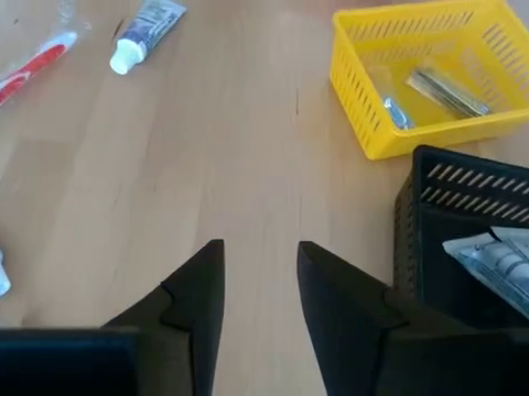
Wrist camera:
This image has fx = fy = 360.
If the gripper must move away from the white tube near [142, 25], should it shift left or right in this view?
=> Right
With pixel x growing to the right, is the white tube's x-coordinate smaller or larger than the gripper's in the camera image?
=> Smaller
